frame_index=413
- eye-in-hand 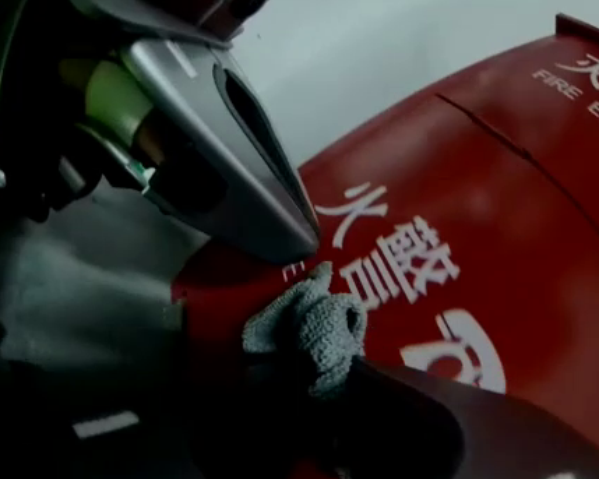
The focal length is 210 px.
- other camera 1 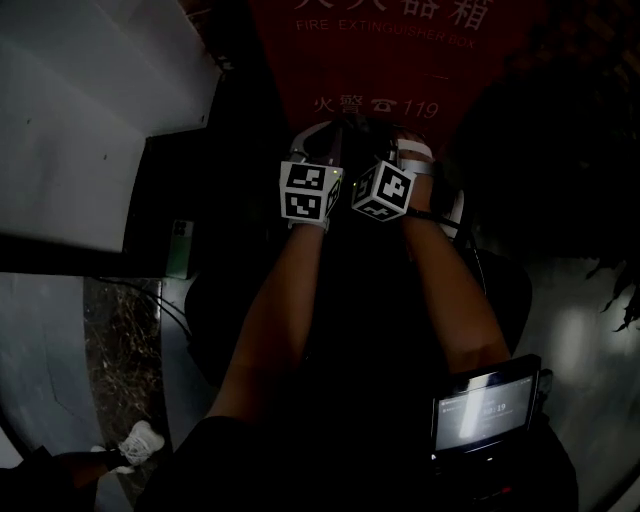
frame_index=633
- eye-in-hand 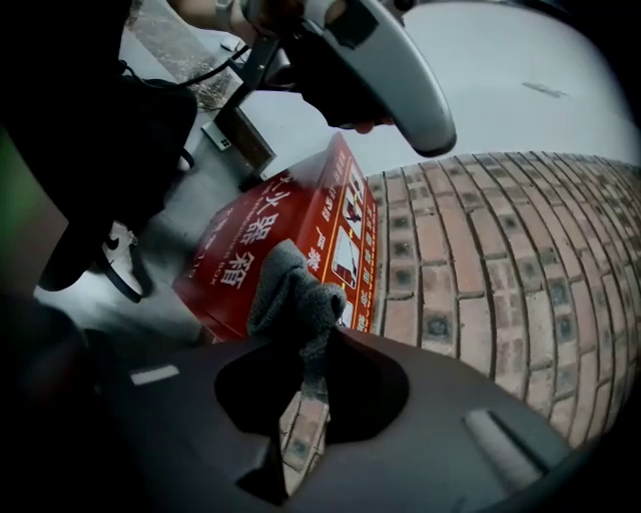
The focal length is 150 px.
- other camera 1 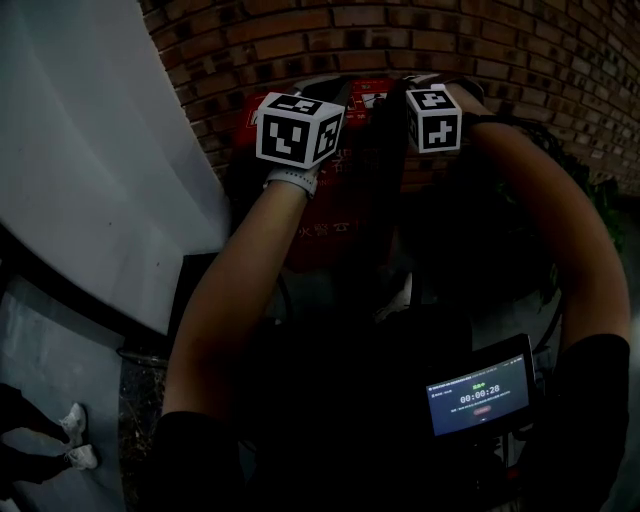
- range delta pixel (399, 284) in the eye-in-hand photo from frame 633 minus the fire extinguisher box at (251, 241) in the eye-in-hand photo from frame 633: 6.5 cm
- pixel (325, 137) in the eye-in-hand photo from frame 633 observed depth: 52.0 cm
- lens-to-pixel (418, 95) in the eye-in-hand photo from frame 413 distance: 14.0 cm
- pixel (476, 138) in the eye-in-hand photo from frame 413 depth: 9.7 cm
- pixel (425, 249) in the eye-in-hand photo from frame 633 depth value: 25.8 cm
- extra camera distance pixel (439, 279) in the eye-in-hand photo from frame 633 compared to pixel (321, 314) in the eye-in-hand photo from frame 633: 12.0 cm
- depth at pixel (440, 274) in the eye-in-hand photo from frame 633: 22.0 cm
